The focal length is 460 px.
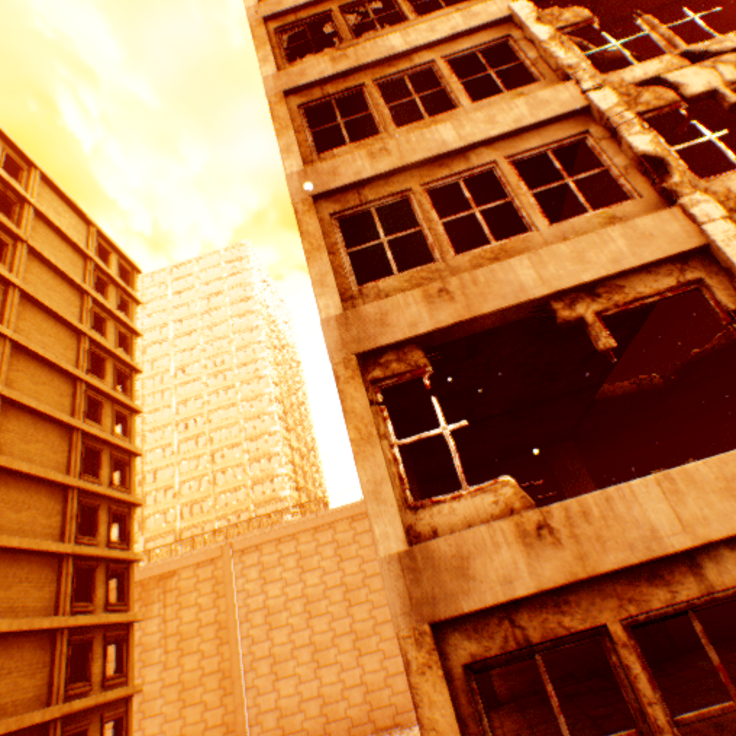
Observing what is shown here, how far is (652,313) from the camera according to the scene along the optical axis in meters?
15.5

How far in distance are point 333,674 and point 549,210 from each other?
4673 cm

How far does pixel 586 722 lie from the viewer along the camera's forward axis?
9.22 meters

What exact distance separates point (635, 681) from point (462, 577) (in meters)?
1.60

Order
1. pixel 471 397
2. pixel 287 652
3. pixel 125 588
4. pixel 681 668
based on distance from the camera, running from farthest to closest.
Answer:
pixel 287 652 → pixel 125 588 → pixel 681 668 → pixel 471 397

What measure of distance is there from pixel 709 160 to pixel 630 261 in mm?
11890

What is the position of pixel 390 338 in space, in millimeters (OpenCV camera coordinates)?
(291, -401, 5920)

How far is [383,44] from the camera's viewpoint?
8.67 meters

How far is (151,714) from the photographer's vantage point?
148 feet

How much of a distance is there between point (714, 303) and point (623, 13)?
15.8 m

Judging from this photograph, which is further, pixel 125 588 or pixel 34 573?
pixel 125 588

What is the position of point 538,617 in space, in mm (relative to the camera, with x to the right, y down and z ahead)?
(1598, 2320, 4555)

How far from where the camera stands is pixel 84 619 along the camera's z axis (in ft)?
70.1

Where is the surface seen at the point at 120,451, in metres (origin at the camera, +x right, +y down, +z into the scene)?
(-14.65, 4.83, 27.79)

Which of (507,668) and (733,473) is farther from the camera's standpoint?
(507,668)

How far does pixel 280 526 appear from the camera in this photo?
50059mm

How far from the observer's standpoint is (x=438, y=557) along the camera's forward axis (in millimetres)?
4796

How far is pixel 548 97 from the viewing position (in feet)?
23.8

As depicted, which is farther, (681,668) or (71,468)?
(71,468)

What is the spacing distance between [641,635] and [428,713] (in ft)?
36.2

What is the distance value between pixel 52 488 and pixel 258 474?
1642 inches

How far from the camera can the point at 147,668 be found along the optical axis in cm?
4687

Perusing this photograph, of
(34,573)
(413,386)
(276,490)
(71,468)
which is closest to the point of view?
(413,386)
